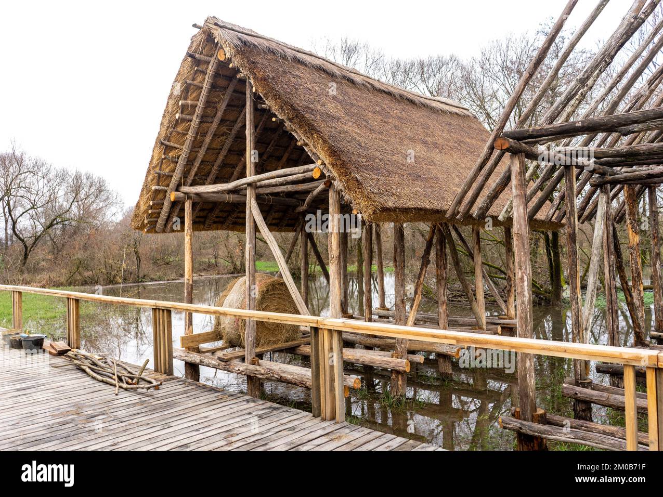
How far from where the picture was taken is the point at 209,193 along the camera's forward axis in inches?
332

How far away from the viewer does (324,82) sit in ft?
27.0

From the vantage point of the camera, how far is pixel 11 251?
2613 centimetres

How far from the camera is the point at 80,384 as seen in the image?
223 inches

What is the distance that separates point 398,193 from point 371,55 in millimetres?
18128

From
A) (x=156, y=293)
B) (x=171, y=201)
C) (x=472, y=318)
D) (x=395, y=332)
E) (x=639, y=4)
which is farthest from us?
(x=156, y=293)

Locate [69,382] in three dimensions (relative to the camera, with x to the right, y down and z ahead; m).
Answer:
(-3.11, 1.59, 5.81)

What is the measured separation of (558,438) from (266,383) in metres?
5.44

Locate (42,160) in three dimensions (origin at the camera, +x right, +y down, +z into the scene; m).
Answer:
(-20.59, -6.29, 34.80)

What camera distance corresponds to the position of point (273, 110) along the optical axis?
6.54 meters

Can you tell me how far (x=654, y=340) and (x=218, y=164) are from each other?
8.13 metres

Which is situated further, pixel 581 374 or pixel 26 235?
pixel 26 235

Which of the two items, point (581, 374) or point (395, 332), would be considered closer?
point (395, 332)

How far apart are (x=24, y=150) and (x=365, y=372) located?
101ft

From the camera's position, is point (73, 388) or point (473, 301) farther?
point (473, 301)

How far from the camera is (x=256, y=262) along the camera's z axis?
32175mm

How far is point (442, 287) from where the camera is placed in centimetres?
864

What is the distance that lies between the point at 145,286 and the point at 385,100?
62.3ft

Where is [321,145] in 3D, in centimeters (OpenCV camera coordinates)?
(-12, -131, 618)

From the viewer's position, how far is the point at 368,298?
1008cm

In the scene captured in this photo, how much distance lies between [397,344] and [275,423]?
12.2 ft

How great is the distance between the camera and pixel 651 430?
8.16 ft

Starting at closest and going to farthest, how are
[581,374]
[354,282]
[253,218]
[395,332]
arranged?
[395,332] → [581,374] → [253,218] → [354,282]
